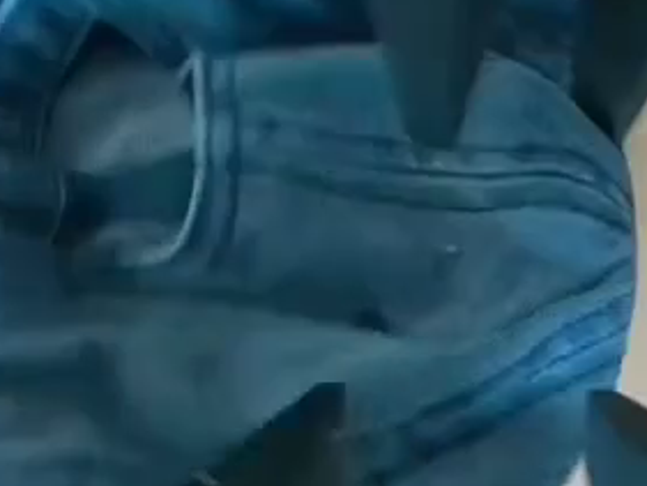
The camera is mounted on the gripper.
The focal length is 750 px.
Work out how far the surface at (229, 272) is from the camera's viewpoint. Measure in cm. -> The depth is 14.1 centimetres.
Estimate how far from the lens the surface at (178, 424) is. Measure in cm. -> It's 13.0 centimetres away.
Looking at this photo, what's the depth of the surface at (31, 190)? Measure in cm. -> 15.3 centimetres or so.
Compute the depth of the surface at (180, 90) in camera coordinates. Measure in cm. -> I'd say 16.0 centimetres.
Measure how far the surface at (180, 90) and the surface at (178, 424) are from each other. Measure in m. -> I get 0.069 metres.
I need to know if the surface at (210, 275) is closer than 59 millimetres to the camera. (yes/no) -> No
